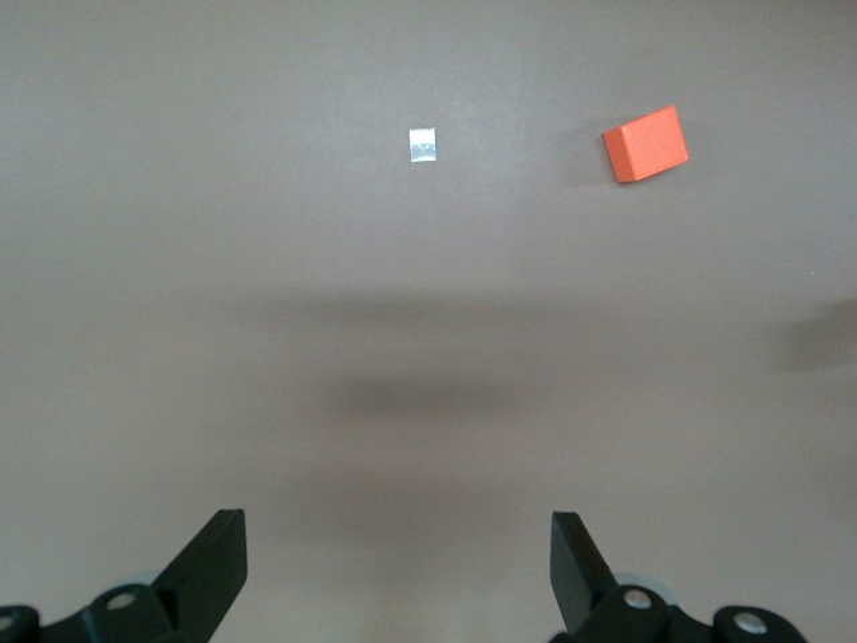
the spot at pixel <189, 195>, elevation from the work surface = 0.0 centimetres
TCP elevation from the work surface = 37.3 centimetres
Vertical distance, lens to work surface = 51.9 centimetres
